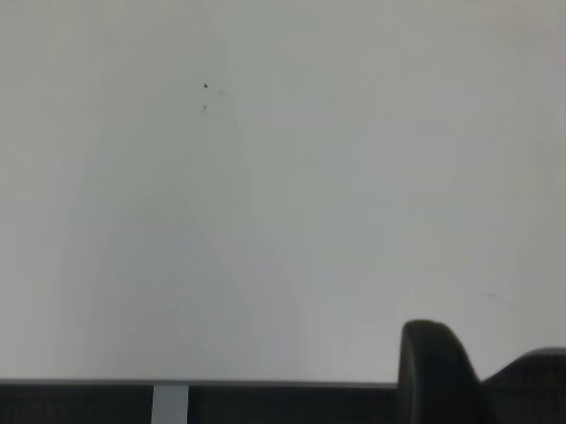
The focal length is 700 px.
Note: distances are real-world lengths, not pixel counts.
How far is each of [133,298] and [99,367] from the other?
5.1cm

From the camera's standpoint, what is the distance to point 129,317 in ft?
1.561

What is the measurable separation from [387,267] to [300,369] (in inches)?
3.78

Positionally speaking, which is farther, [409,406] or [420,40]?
[420,40]

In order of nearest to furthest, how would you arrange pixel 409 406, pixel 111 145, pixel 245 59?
pixel 409 406 < pixel 111 145 < pixel 245 59

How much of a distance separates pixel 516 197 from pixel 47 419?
1.025m

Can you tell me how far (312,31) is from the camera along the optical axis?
585 mm

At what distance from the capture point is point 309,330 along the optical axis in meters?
0.477

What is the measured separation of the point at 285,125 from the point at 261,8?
11.7 cm

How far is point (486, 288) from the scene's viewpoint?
495 mm

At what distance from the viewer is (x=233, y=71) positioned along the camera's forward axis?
1.855ft

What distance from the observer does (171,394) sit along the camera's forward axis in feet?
4.185

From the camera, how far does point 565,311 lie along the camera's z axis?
0.490m

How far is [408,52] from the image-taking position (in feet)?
1.902

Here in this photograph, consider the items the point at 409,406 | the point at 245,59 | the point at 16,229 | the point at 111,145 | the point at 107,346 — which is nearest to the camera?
the point at 409,406

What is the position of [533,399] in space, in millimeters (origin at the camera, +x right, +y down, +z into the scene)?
(458, 344, 1319)

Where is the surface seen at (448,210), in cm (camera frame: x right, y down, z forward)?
(12.0, -0.1, 51.9)

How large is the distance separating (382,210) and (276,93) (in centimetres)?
12.8

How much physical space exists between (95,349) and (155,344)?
0.130 ft

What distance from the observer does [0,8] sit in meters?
0.583

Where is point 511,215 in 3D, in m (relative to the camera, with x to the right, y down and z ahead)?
(0.166, 0.002, 0.520)

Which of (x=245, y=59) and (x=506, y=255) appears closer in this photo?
(x=506, y=255)

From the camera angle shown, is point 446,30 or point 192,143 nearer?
point 192,143
